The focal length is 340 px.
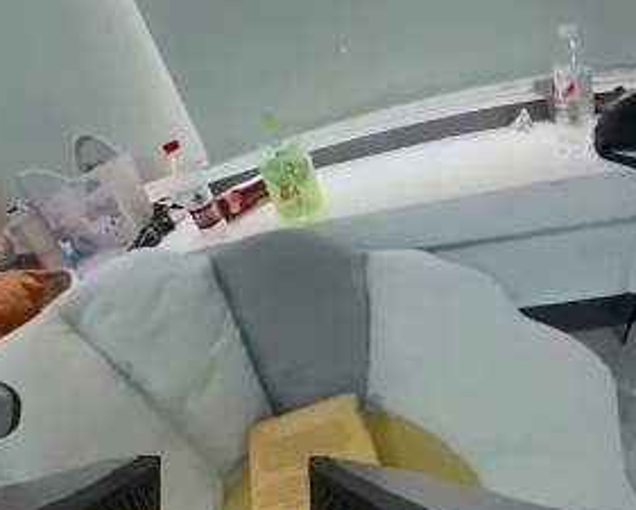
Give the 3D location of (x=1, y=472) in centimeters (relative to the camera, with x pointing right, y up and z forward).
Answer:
(-34.0, -24.0, 23.1)

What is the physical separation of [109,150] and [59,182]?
190mm

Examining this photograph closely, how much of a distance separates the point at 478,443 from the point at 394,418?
0.391 ft

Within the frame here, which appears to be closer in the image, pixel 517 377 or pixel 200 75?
pixel 517 377

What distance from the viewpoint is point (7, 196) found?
0.946 metres

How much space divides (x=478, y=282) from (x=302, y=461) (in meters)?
0.350

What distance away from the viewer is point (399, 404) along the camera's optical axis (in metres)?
0.461

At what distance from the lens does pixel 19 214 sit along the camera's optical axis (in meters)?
0.762

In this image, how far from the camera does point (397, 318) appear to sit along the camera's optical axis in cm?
51.0

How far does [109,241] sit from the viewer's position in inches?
34.51

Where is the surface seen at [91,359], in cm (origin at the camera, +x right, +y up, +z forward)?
(-29.2, -13.5, 37.0)

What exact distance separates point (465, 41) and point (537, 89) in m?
0.231

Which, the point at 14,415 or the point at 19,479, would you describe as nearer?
the point at 14,415

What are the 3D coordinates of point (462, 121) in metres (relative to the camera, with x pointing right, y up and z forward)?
(0.345, 0.312, 0.792)

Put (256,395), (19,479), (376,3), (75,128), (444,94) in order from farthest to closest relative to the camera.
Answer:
1. (75,128)
2. (444,94)
3. (376,3)
4. (256,395)
5. (19,479)

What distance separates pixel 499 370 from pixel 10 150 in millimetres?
1425

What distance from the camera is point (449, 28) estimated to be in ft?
2.016

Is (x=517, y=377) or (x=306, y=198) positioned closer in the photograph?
(x=517, y=377)

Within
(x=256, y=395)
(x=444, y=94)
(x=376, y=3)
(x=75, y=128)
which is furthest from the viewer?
(x=75, y=128)

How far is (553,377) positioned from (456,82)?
566 millimetres

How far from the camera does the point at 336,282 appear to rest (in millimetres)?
530

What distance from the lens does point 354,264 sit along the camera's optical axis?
1.821ft

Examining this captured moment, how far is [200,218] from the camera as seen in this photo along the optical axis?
0.692 meters
